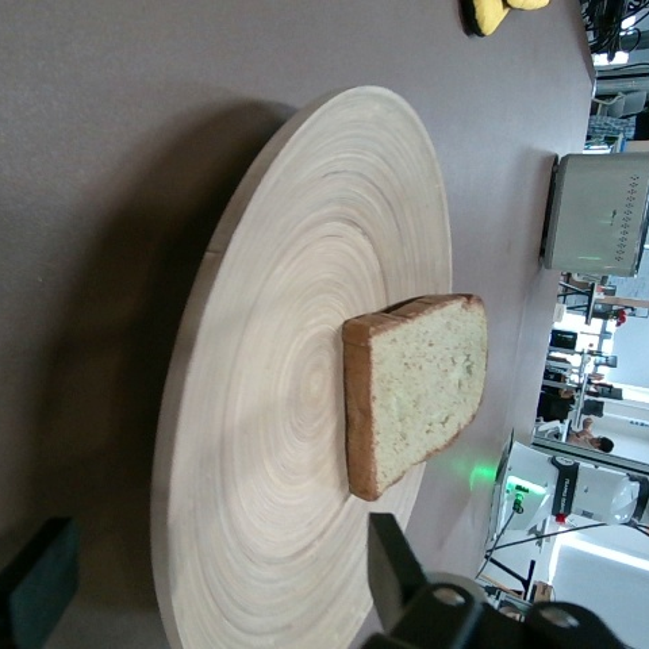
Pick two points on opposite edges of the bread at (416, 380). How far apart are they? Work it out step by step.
Actual size ≈ 10.9 cm
Opposite edges: (413, 300), (419, 461)
Size in pixels = √((419 - 413)² + (461 - 300)²) = 161 px
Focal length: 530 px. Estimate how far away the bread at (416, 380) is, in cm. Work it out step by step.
Distance from the camera = focal length · actual size / size in pixels = 530 · 10.9 / 161 = 35.9 cm
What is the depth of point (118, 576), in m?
0.204
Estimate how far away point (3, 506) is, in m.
0.157
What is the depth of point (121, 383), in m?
0.189
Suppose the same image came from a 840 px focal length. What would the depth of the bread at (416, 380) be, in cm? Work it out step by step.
Distance from the camera = focal length · actual size / size in pixels = 840 · 10.9 / 161 = 56.9 cm
